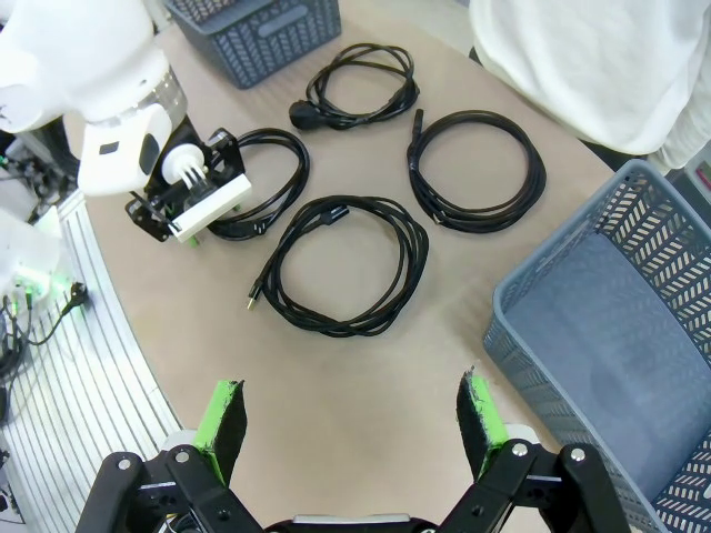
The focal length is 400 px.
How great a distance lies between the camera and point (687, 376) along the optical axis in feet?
1.080

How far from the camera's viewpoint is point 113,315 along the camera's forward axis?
0.628 m

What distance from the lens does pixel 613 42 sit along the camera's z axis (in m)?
0.333

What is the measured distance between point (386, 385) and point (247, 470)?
0.171 meters

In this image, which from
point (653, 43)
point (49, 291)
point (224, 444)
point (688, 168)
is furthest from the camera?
point (688, 168)

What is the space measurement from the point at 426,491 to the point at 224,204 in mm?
319

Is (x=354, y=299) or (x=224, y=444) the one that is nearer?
(x=224, y=444)

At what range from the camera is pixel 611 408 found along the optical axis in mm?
339

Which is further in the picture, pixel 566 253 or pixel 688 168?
pixel 688 168

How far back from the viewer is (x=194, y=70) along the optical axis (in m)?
0.609

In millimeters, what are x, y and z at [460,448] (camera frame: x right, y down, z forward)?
(102, 167, 356)

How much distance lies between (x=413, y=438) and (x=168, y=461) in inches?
12.55

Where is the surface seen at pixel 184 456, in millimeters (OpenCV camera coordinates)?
(-42, 45, 88)

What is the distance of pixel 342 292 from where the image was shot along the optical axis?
0.428m

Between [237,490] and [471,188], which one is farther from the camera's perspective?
[471,188]

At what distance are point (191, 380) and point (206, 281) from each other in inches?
4.64

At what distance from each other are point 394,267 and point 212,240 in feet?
0.739

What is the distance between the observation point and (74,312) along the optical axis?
643 mm

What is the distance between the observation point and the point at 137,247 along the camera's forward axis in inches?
19.35

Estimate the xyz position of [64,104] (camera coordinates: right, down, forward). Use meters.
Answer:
(-0.221, -0.130, 0.230)

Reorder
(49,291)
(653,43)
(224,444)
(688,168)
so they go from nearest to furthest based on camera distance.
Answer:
(224,444), (653,43), (49,291), (688,168)

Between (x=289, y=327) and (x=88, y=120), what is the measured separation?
284 mm

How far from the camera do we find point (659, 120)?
1.199 feet
